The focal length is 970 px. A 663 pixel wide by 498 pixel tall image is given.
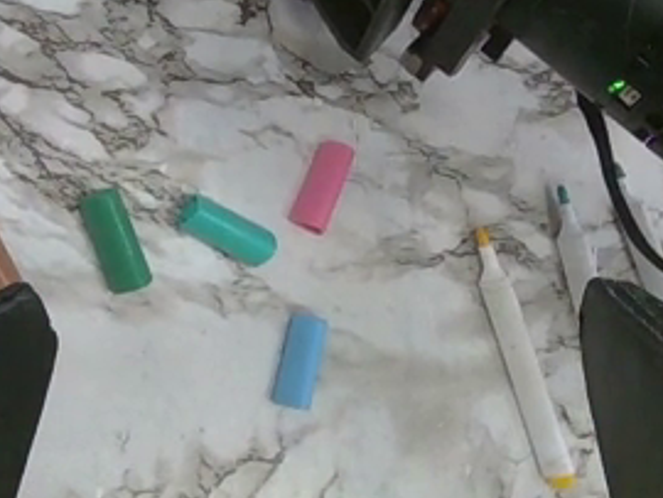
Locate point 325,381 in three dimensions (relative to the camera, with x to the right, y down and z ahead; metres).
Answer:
(-0.002, 0.045, 0.334)

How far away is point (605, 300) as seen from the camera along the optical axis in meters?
0.14

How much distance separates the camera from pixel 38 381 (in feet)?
0.48

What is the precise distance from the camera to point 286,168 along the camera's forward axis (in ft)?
1.05

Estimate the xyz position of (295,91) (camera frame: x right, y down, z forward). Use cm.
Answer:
(-1.2, -5.3, 32.2)

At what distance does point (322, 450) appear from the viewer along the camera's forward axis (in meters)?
0.33

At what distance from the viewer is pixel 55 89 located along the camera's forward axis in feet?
0.92

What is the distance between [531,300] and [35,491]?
19.8 centimetres

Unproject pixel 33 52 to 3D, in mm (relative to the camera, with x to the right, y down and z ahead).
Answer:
(-86, -57, 276)

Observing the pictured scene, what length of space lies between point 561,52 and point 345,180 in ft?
0.33

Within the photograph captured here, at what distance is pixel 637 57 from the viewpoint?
23.8 cm

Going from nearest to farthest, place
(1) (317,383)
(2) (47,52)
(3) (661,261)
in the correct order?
(2) (47,52) < (1) (317,383) < (3) (661,261)

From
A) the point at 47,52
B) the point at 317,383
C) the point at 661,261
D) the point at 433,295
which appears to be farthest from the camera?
the point at 661,261

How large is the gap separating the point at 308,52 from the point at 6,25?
0.10 meters

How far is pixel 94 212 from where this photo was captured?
11.15 inches

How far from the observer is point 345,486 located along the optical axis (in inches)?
13.39

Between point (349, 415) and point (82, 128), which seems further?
point (349, 415)

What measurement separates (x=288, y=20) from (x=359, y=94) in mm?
37

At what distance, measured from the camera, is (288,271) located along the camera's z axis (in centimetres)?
32.4

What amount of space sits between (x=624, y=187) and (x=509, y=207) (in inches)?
2.38

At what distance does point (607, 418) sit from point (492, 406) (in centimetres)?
24.1

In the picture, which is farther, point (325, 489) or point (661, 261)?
point (661, 261)
